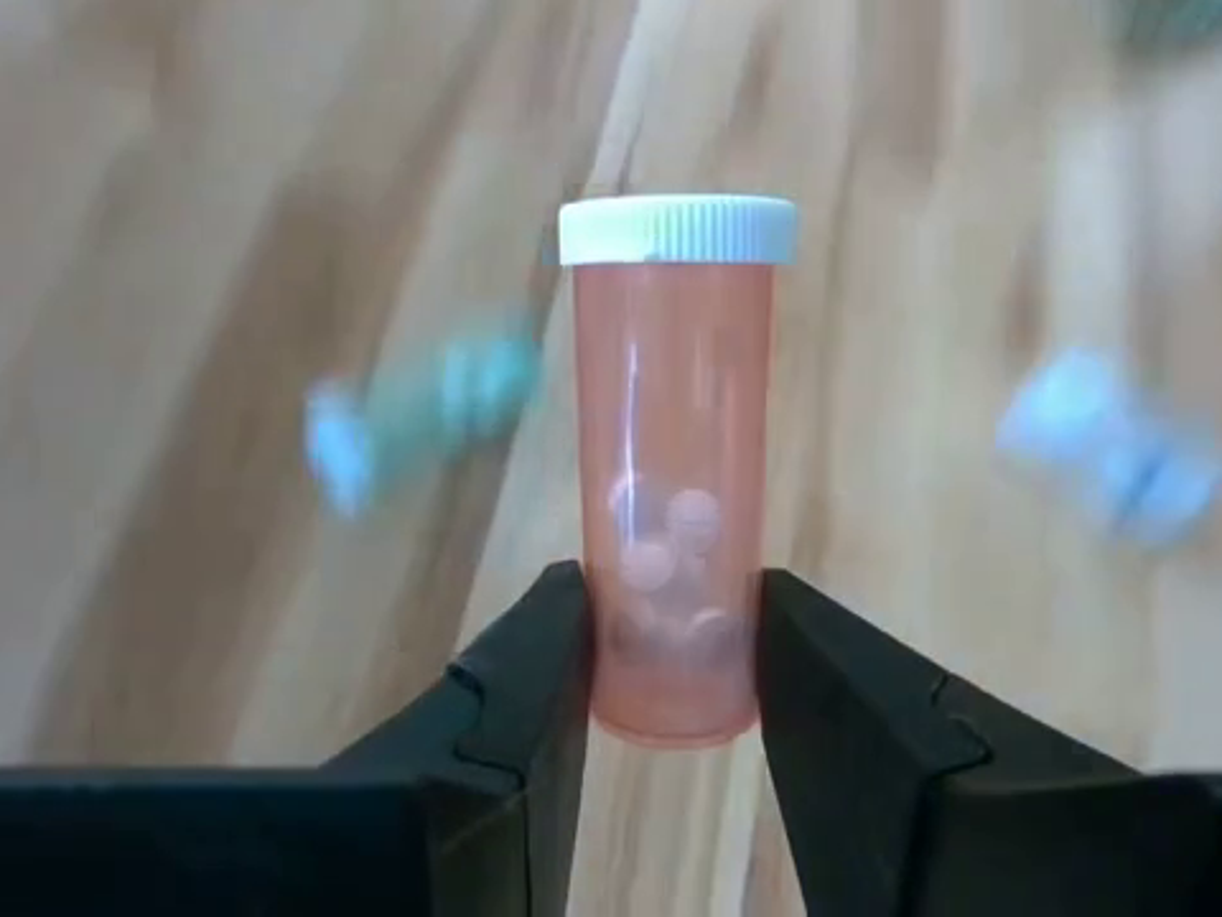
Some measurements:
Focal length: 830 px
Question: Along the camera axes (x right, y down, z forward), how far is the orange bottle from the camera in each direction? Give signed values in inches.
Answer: (0.3, 0.1, 3.6)

